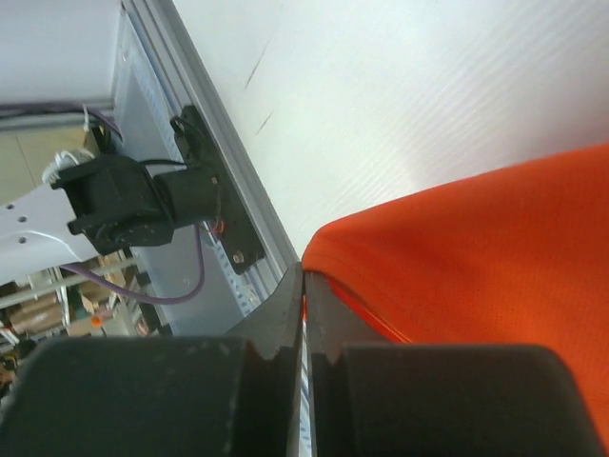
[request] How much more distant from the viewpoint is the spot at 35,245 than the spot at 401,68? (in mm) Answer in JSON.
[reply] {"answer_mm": 82}
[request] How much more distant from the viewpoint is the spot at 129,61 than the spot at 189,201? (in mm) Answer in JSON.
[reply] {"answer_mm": 143}
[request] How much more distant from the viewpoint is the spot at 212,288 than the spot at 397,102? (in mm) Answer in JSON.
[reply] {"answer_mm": 299}
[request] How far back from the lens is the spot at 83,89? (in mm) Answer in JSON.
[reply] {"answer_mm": 617}
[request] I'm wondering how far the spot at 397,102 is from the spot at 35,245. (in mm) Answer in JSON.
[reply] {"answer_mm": 299}
